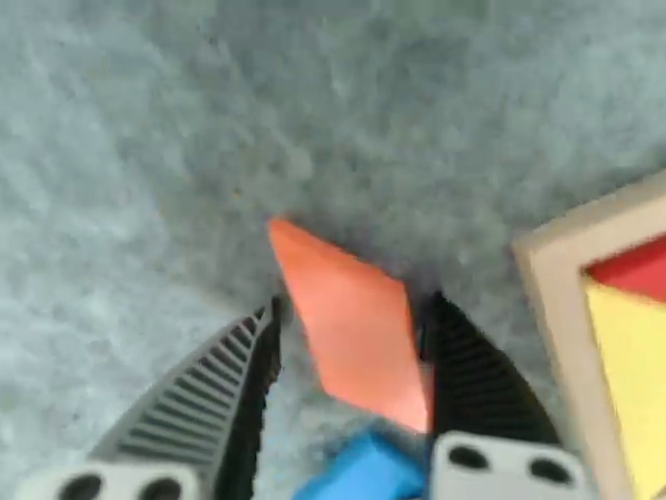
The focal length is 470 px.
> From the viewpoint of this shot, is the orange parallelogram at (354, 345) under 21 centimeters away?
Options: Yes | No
Yes
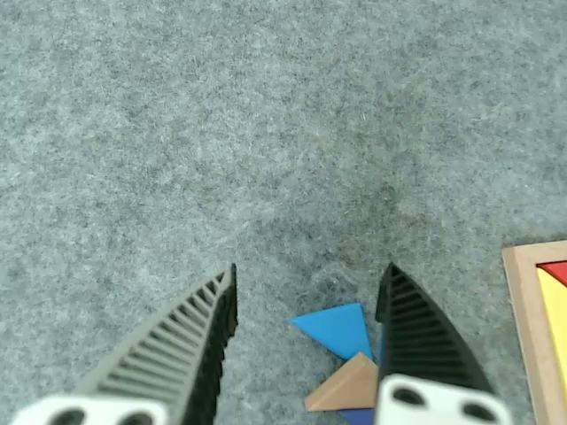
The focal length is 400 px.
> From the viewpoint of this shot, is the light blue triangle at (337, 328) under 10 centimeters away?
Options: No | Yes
No
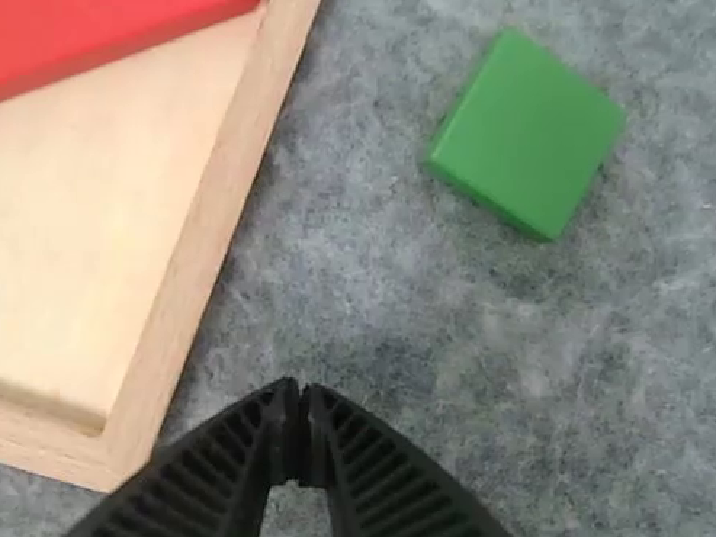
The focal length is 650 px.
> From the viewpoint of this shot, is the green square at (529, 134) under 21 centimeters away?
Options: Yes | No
Yes
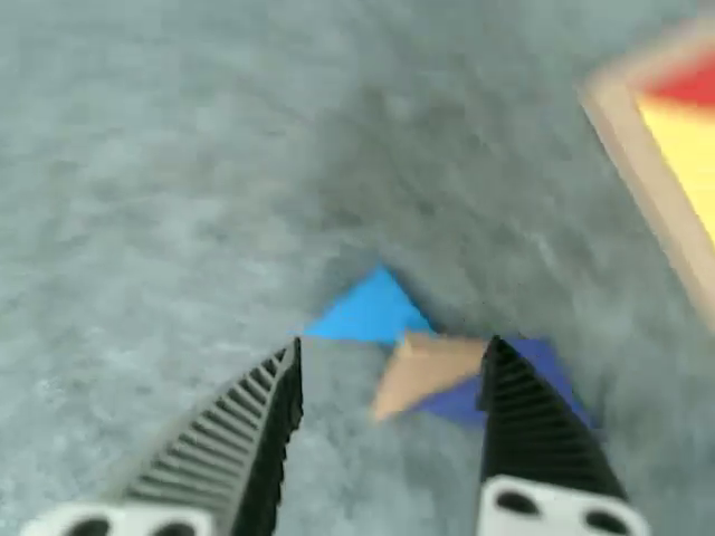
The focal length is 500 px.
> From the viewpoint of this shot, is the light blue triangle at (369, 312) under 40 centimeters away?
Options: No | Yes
Yes
